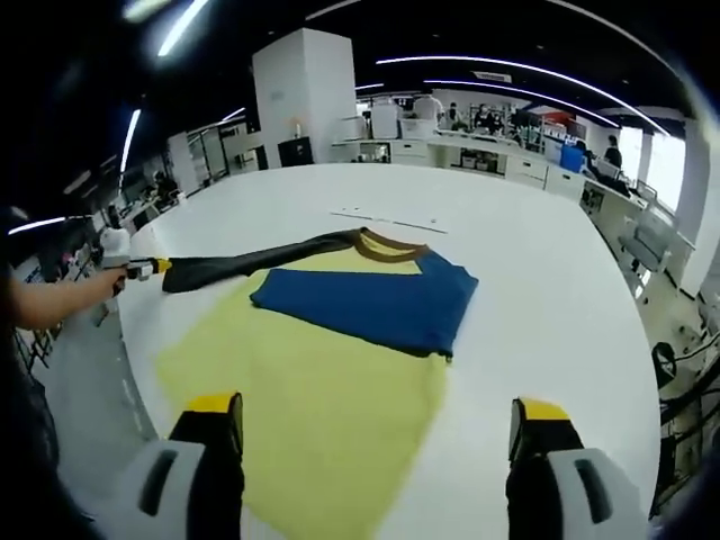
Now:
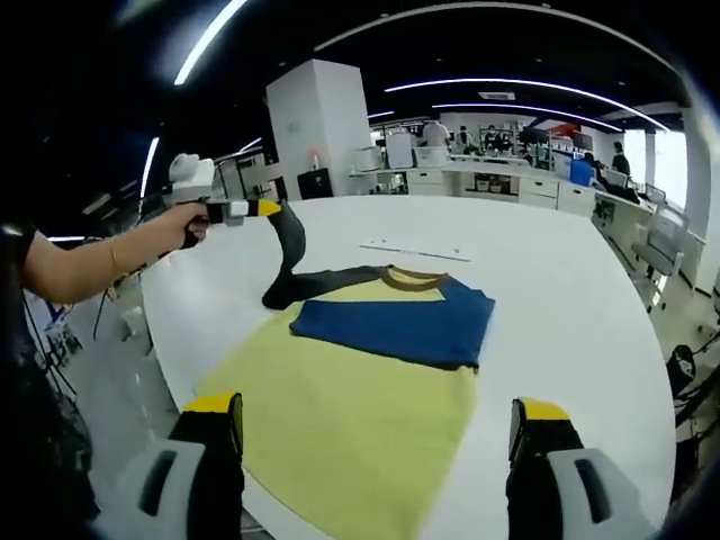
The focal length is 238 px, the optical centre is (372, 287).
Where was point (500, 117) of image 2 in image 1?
[493, 98]
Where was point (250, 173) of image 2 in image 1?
[232, 143]
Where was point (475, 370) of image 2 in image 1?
[448, 359]
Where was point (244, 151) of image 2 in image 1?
[227, 120]
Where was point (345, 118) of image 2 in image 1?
[332, 88]
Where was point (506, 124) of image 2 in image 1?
[499, 105]
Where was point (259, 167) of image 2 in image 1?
[241, 136]
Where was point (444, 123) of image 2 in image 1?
[435, 97]
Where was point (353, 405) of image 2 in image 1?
[308, 392]
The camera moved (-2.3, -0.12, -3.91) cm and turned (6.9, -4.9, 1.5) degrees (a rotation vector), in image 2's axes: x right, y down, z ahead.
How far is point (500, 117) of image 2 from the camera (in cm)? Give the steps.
In image 1: (493, 98)
Lens distortion: too large to triangulate
Estimated depth ≈ 418.0 cm
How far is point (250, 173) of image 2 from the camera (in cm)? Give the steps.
In image 1: (232, 143)
Lens distortion: too large to triangulate
Estimated depth ≈ 494.2 cm
